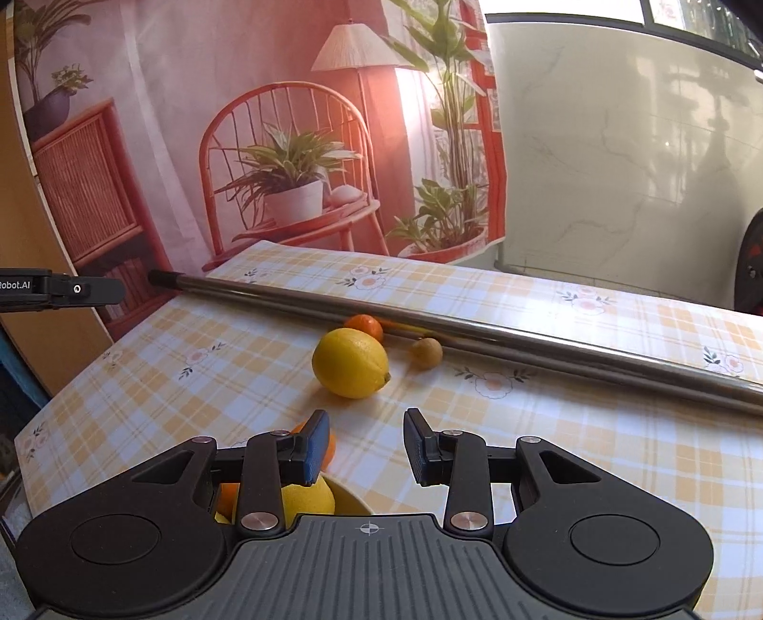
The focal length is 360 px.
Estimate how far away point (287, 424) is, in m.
0.283
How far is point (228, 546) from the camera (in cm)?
5.1
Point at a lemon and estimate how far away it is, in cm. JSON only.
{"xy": [351, 365], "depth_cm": 26.7}
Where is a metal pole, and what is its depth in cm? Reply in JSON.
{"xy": [663, 377], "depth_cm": 20.8}
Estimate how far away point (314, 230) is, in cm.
80.9
